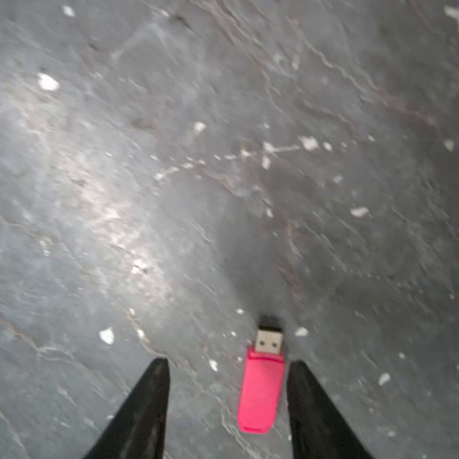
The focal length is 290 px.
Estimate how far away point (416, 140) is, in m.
0.129
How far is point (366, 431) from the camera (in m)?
0.162
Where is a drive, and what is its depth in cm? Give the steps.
Location: (261, 390)
Edges: (254, 433), (271, 328)
Apparent size = sqrt((271 - 254)^2 + (433 - 328)^2) = 106 px
True size ≈ 5.7 cm
Depth = focal length * true size / apparent size = 290 * 5.7 / 106 = 15.6 cm
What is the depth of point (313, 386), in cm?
8.3
